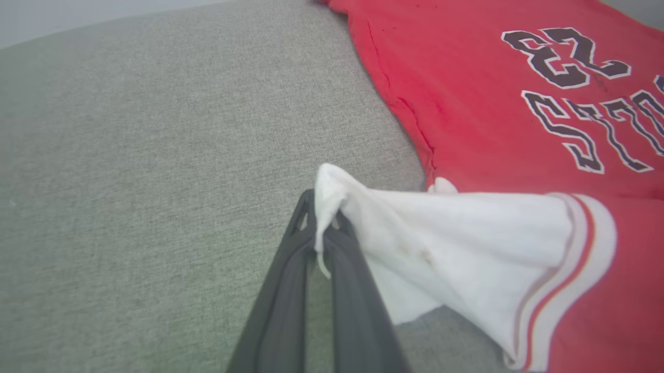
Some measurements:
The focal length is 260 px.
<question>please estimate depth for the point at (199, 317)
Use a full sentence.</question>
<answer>The estimated depth of the point at (199, 317) from the camera is 11.1 cm.</answer>
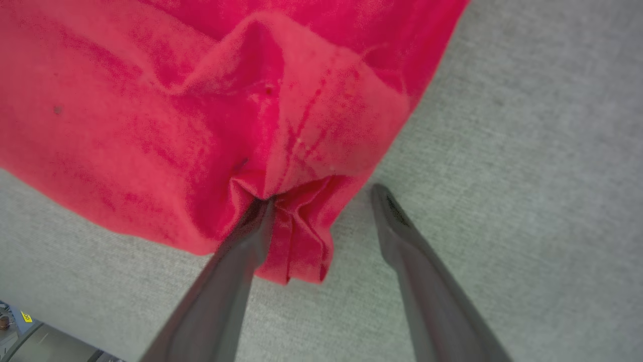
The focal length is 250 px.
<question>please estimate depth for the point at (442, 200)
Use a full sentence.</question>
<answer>The estimated depth of the point at (442, 200) from the camera is 9.2 cm.</answer>
